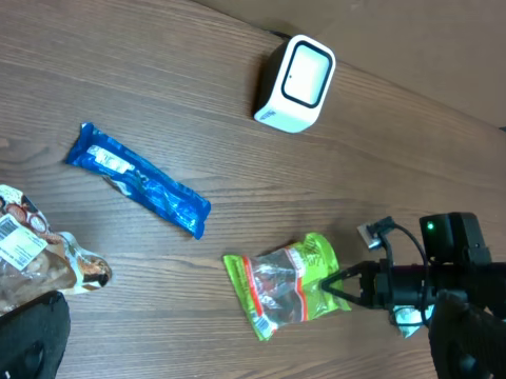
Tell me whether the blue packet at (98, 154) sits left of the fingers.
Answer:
yes
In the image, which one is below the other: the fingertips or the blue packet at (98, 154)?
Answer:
the fingertips
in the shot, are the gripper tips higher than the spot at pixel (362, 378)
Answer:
yes
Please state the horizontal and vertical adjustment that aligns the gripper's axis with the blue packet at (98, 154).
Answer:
0.171 m to the left and 0.066 m down
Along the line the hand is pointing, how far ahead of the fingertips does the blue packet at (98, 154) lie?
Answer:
approximately 0.307 m
